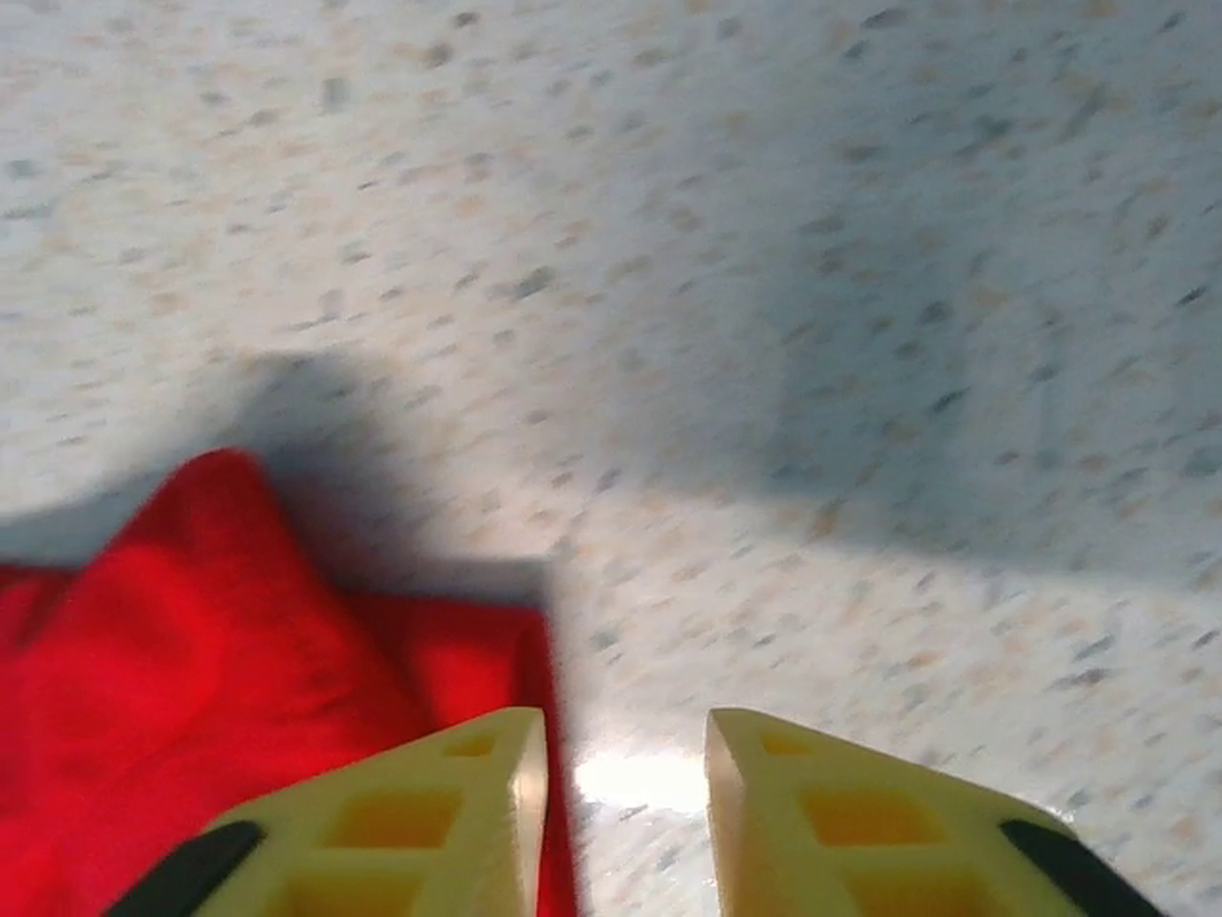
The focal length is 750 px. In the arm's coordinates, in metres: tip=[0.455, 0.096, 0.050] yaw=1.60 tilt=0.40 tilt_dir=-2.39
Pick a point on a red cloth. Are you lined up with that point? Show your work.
Red cloth: at (188, 677)
Going straight down, the gripper lands at: (679, 640)
Offset right in the image ≈ -0.082 m
Offset up in the image ≈ -0.008 m
Image right, in the arm's axes = (cos(yaw), sin(yaw)) = (cos(1.60), sin(1.60)) = (-0.029, 1.000)
Image up, in the arm's axes = (-sin(yaw), cos(yaw)) = (-1.000, -0.029)
Move = offset right * image right + offset up * image up = -0.082 * (-0.029, 1.000) + (-0.008) * (-1.000, -0.029) = (0.010, -0.082) m
New position = tip + move = (0.455, 0.096) + (0.010, -0.082) = (0.465, 0.014) m
Length of the move = sqrt(0.010^2 + (-0.082)^2) = 0.083 m
Lined up (within 0.02 m)? 0.083 >= 0.02, so no
